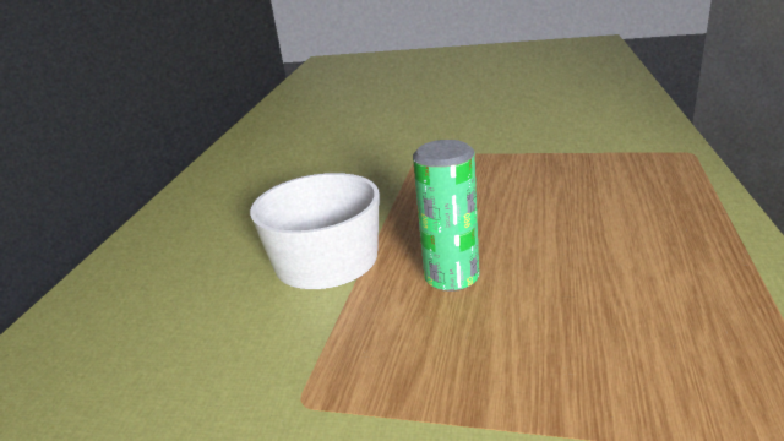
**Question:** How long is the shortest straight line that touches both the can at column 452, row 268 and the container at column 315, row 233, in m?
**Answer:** approximately 0.049 metres

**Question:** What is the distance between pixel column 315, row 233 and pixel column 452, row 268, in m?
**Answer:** approximately 0.129 metres

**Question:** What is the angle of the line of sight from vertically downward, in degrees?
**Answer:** approximately 61°

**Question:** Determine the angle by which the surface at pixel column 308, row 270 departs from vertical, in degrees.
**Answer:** approximately 8°

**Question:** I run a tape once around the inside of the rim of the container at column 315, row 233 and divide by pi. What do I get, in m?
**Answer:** approximately 0.120 metres

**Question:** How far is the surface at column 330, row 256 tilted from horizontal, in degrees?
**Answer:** approximately 82°

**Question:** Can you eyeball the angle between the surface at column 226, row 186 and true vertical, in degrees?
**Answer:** approximately 90°

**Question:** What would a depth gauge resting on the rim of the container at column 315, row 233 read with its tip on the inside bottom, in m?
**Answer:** approximately 0.066 metres

